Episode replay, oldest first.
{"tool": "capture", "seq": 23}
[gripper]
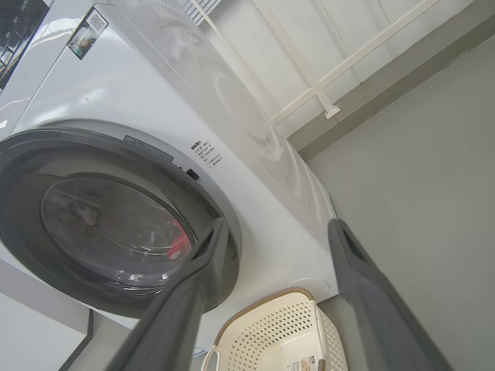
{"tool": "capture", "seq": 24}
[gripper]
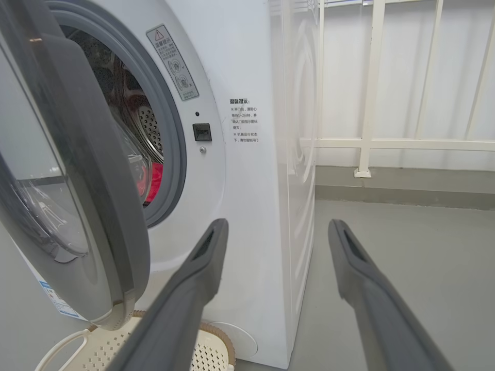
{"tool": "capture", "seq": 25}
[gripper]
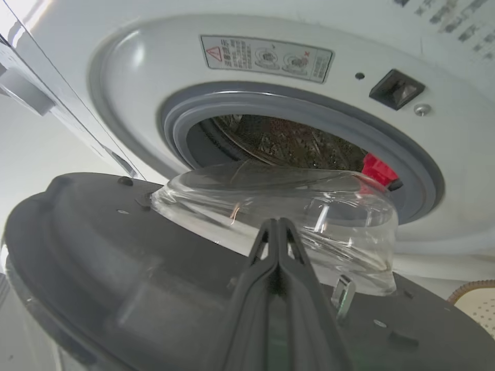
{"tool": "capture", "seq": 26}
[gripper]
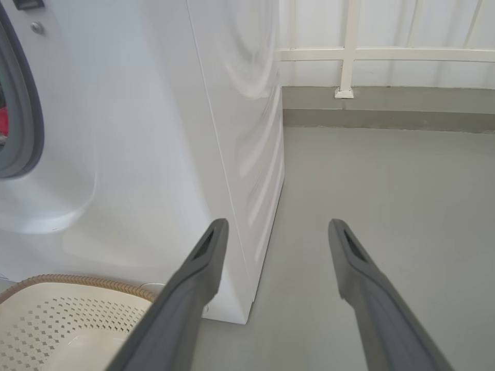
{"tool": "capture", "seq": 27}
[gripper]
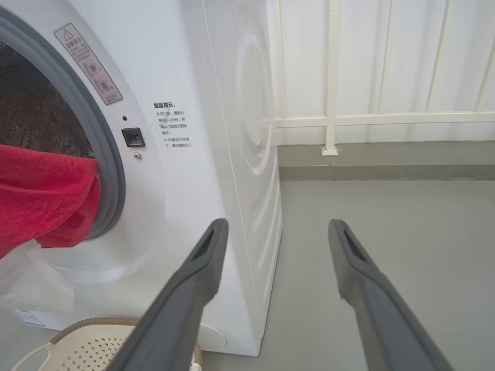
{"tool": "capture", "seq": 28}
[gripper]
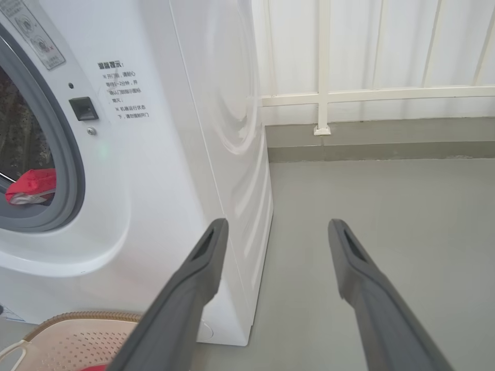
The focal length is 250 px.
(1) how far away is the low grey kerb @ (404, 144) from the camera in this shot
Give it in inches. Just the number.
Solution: 34.3
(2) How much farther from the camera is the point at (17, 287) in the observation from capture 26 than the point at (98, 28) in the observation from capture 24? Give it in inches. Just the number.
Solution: 3.6
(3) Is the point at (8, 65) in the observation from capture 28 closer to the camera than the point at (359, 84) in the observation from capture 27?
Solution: Yes.
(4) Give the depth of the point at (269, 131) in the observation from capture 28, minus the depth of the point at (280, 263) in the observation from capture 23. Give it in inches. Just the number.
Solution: 22.0
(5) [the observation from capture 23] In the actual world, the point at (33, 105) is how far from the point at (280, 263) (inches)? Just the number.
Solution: 19.3
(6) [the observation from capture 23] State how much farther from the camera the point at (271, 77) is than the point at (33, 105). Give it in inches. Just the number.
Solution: 28.9
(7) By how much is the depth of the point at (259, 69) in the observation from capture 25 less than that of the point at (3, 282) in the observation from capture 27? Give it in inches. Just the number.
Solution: 4.4
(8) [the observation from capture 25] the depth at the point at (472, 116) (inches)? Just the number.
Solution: 4.6
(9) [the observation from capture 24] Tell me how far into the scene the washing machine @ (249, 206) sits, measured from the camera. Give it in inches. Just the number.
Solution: 12.2
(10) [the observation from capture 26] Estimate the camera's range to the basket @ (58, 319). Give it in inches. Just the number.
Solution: 16.6
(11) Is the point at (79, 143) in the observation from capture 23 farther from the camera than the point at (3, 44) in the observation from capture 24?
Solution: Yes.
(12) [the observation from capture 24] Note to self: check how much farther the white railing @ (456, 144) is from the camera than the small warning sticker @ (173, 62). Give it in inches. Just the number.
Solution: 23.8
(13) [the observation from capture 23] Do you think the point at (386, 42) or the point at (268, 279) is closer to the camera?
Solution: point at (268, 279)
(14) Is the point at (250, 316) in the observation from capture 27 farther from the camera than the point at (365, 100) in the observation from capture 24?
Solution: No.
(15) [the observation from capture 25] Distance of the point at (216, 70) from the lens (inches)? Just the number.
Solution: 6.3
